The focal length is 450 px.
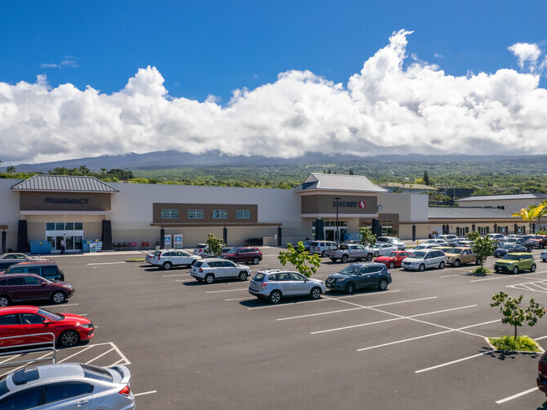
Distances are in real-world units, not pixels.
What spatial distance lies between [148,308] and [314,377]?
1111 centimetres

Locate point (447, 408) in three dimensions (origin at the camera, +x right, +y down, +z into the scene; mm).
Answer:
(3854, 4526, 9829)

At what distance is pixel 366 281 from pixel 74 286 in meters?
17.3

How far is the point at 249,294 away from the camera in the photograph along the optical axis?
2441cm

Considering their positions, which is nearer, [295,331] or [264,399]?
[264,399]

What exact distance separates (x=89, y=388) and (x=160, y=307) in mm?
12334

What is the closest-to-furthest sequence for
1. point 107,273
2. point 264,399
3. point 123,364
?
point 264,399 < point 123,364 < point 107,273

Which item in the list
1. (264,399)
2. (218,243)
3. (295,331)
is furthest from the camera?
(218,243)

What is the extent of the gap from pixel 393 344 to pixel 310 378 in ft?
14.3

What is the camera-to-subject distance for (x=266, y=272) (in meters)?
22.3

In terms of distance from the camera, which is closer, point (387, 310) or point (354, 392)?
point (354, 392)

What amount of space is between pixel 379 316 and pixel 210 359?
8.71 m

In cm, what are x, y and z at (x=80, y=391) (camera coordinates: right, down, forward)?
(-373, 361, 860)

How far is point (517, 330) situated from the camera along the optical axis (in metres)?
16.3

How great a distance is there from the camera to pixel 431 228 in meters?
75.2

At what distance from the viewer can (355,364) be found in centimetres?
1275

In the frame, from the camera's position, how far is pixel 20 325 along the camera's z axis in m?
14.4

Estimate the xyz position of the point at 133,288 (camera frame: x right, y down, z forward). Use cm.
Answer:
(-817, 491, 2613)

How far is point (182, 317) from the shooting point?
61.1ft

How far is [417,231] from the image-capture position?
240ft

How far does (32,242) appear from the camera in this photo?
155 feet

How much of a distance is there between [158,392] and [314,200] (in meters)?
53.5

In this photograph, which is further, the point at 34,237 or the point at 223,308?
the point at 34,237
